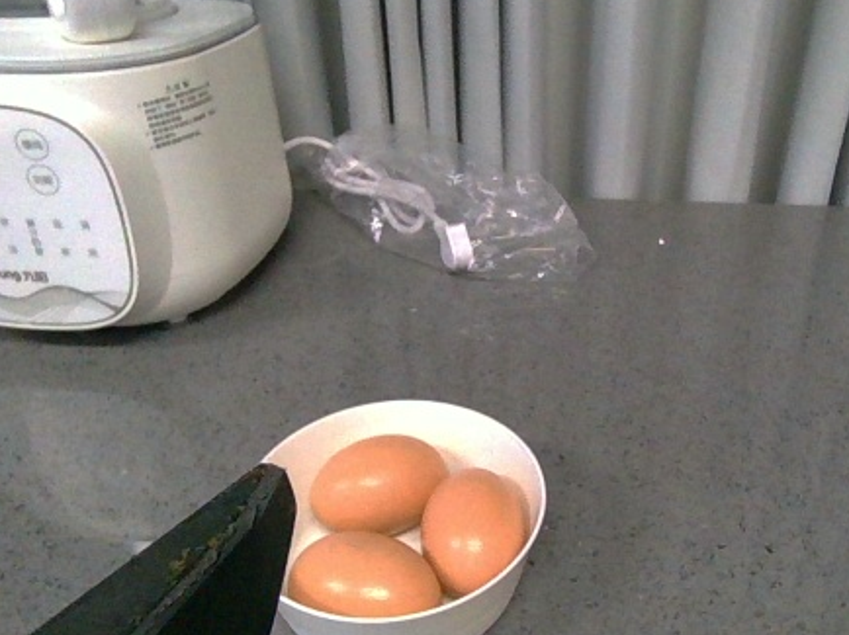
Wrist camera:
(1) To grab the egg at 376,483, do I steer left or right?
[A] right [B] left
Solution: [B]
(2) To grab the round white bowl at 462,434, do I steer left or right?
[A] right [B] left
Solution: [B]
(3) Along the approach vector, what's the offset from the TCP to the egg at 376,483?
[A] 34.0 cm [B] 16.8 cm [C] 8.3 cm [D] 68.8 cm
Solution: [B]
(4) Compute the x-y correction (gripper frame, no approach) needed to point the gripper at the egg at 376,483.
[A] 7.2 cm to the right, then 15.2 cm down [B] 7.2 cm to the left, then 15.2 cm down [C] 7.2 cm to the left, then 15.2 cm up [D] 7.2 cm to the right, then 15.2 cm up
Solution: [B]
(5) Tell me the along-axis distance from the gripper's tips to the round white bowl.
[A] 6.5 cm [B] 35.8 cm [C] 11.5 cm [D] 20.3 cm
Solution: [D]
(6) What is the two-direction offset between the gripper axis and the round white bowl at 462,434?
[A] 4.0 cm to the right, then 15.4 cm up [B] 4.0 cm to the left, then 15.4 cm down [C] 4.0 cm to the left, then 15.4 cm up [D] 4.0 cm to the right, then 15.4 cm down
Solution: [B]
